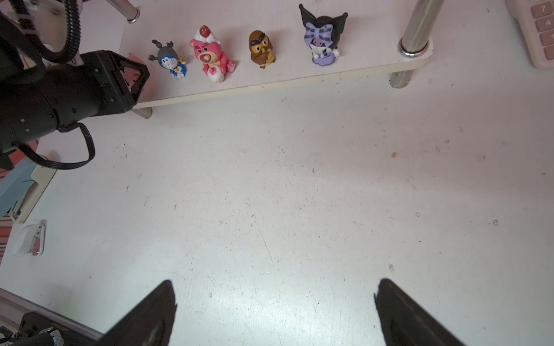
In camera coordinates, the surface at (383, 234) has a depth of twenty-eight centimetres.
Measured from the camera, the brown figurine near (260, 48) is twenty-seven centimetres away.
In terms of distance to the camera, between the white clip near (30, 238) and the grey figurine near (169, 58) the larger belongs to the white clip.
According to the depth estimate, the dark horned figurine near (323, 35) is twenty-three centimetres from the camera.
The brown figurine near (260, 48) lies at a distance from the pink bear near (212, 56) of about seven centimetres.
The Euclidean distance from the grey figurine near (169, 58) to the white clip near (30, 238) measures forty-six centimetres.
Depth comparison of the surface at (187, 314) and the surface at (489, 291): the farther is the surface at (187, 314).
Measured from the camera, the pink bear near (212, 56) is twenty-nine centimetres away.
